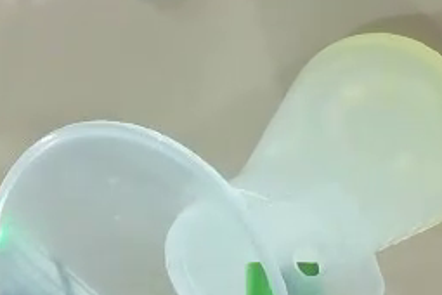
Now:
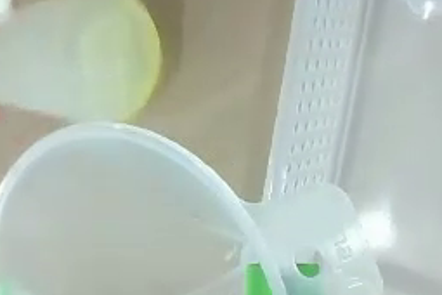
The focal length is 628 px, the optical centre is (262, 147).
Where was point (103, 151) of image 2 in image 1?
moved
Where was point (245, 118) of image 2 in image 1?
out of view
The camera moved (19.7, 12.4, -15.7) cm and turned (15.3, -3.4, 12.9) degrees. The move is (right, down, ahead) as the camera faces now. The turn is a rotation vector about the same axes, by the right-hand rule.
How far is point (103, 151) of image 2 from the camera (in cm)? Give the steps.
In image 1: it moved, so can't triangulate
Estimated depth ≈ 16.2 cm
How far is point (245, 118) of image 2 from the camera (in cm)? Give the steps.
In image 1: out of view, so can't triangulate
Estimated depth ≈ 42.8 cm
